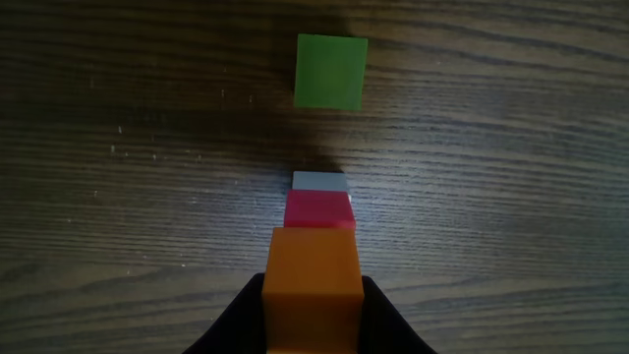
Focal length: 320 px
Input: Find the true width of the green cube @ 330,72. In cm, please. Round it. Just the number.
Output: 3
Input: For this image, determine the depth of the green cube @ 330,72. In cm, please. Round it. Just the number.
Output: 12
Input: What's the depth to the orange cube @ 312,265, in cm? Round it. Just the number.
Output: 9
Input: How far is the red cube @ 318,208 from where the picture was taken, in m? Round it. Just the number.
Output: 0.12
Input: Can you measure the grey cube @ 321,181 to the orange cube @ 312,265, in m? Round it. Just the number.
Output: 0.07
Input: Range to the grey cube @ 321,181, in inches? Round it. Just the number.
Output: 6
